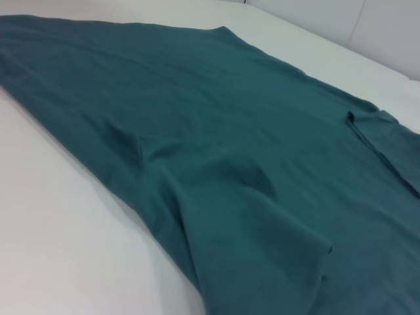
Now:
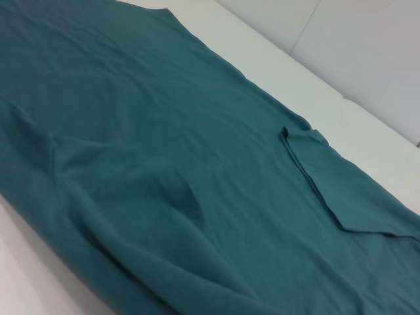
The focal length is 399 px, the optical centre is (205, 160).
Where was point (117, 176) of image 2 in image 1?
[195, 163]
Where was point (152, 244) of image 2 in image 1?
[232, 212]
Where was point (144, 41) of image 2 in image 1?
[205, 56]
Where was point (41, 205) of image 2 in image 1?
[137, 187]
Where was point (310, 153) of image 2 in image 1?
[379, 132]
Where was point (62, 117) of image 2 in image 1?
[144, 122]
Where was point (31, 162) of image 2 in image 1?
[125, 157]
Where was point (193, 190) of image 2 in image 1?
[264, 170]
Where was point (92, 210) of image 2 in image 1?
[178, 189]
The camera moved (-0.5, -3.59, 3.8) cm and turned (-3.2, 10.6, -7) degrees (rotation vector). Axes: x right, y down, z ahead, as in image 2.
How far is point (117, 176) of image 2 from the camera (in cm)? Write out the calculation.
Same point in image 1: (195, 163)
Lens distortion: small
Corrected for the turn = (195, 163) rotated by (3.2, -10.6, 7) degrees = (121, 135)
Parallax in y = 135 − 176 = -41 px
Pixels from centre = 135 − 160 = -25 px
Depth = (focal length × move down − pixels from centre × move ahead) / parallax = (399 × (-3.59) − (-25) × 3.8) / (-41) = (-1432.41 − (-95)) / (-41) = -1337.41 / (-41) = 32.6 cm
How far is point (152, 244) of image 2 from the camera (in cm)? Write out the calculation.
Same point in image 1: (232, 212)
Lens distortion: small
Corrected for the turn = (232, 212) rotated by (3.2, -10.6, 7) degrees = (153, 188)
Parallax in y = 188 − 244 = -56 px
Pixels from centre = 188 − 160 = 28 px
Depth = (focal length × move down − pixels from centre × move ahead) / parallax = (399 × (-3.59) − 28 × 3.8) / (-56) = (-1432.41 − 106.4) / (-56) = -1538.81 / (-56) = 27.5 cm
